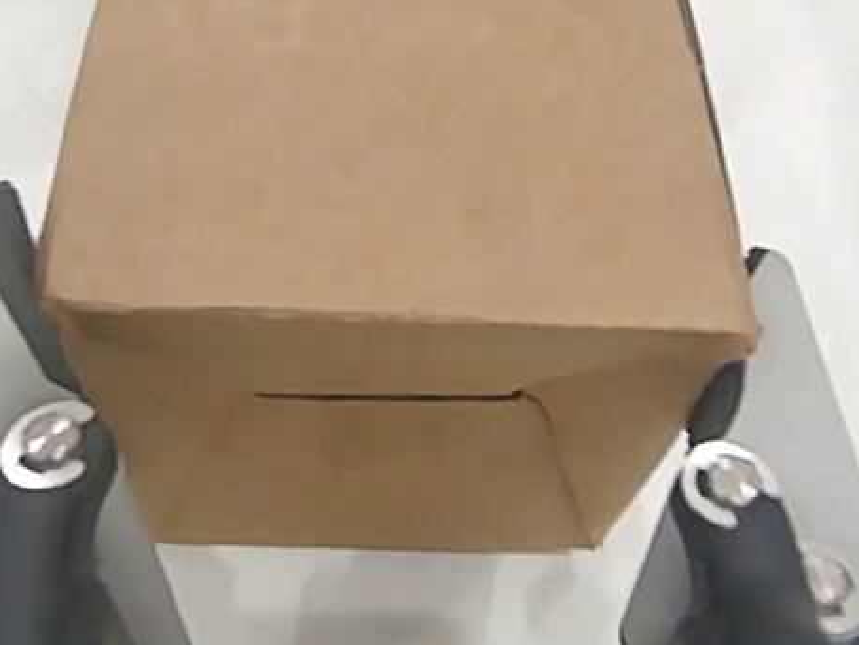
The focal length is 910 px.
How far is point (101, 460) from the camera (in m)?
0.086
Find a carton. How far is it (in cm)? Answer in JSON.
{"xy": [395, 129], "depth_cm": 10.9}
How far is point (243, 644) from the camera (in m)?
0.153
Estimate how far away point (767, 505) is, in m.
0.085
